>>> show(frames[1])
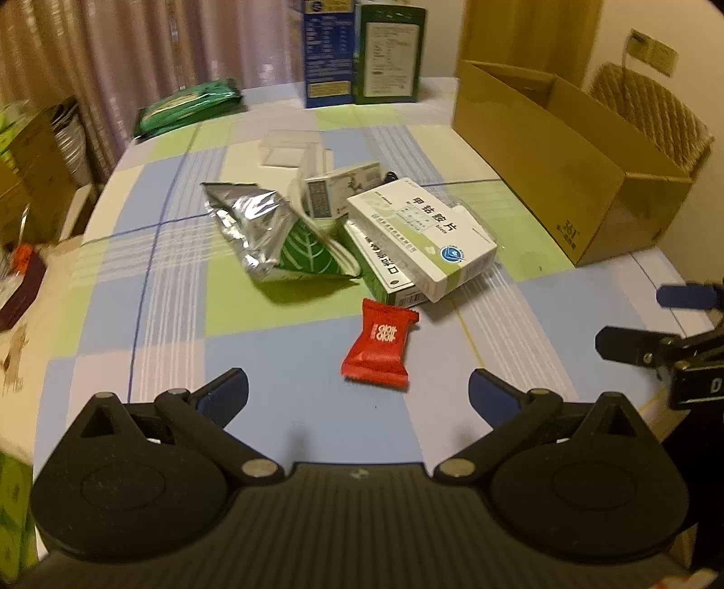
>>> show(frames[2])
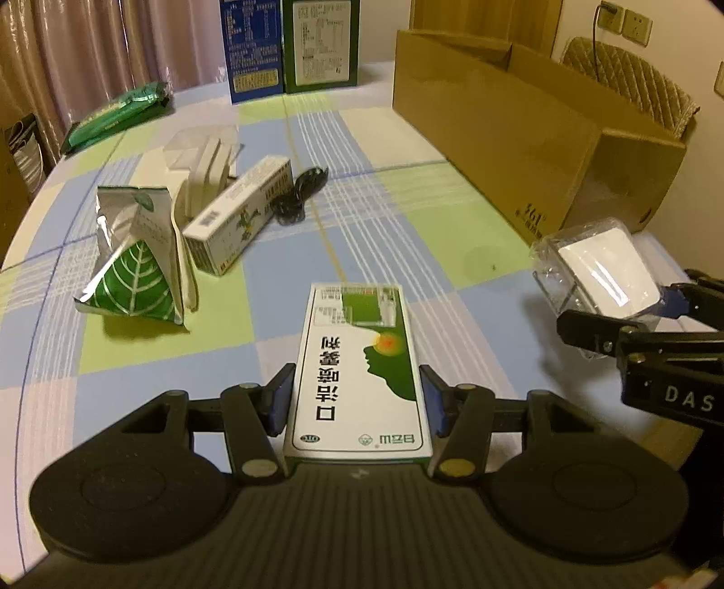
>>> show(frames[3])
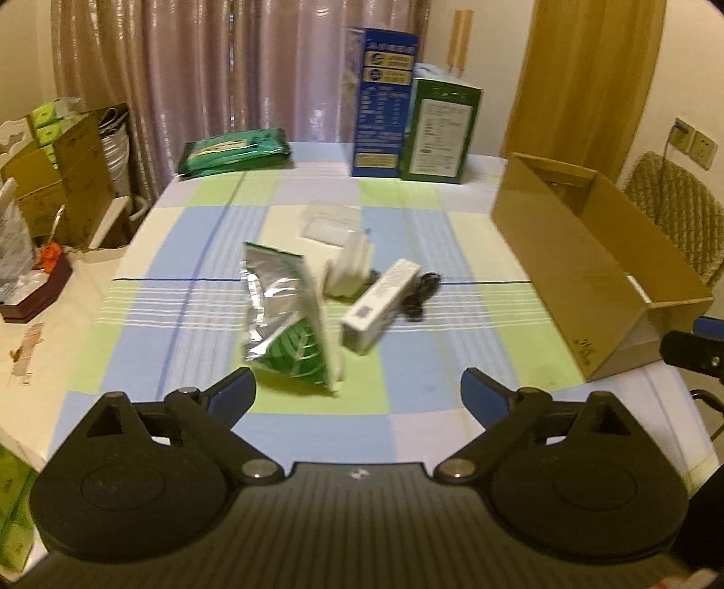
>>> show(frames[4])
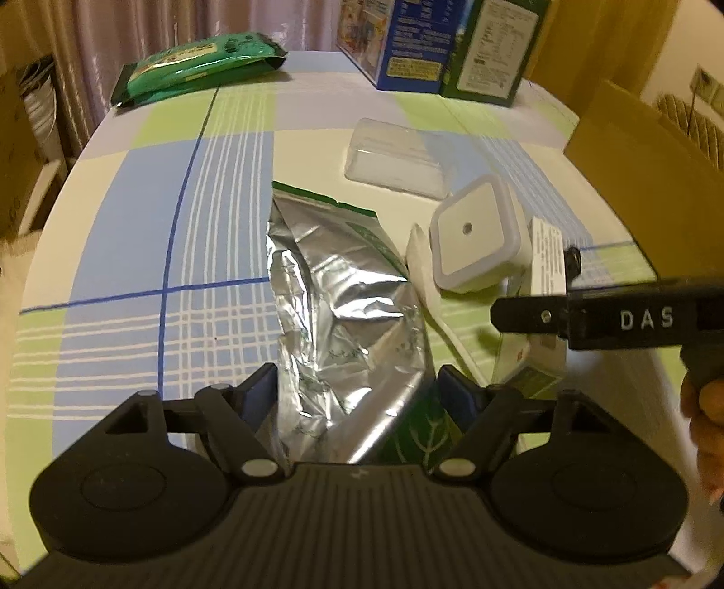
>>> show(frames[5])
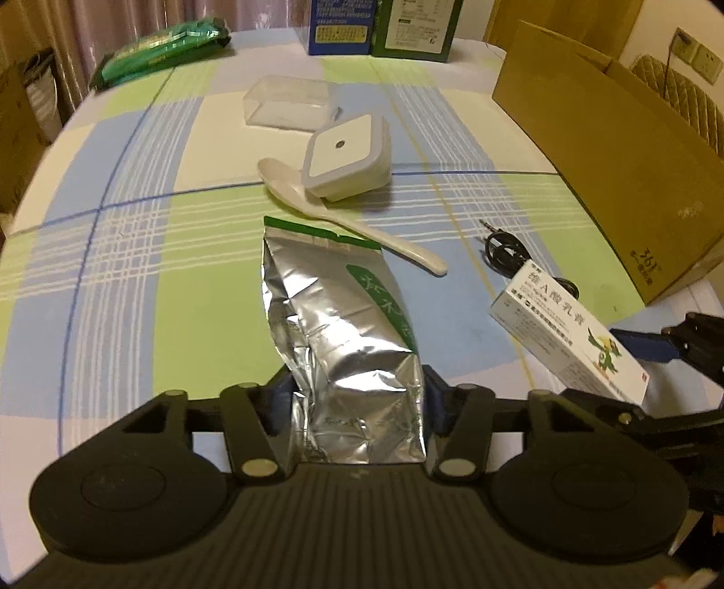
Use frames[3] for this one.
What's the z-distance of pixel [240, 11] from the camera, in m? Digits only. 0.953
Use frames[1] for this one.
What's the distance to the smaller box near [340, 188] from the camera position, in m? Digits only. 0.295
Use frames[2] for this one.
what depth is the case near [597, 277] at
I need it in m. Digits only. 0.149
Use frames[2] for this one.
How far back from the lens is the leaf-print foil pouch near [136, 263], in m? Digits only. 0.200
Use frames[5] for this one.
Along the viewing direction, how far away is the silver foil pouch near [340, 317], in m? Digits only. 0.132
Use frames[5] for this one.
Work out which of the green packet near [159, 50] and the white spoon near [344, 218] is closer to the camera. white spoon
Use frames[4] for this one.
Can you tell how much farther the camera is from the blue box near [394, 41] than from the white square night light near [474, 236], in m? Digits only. 0.123
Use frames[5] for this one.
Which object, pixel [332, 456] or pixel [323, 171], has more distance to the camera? pixel [323, 171]
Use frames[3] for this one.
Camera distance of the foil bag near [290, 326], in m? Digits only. 0.294
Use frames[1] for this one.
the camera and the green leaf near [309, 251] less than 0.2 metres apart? No.
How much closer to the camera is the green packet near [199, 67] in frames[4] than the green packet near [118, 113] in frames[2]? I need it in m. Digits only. 0.108
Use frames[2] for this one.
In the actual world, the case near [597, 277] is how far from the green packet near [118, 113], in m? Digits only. 0.667
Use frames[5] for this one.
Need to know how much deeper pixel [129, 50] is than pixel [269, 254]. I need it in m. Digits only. 0.166
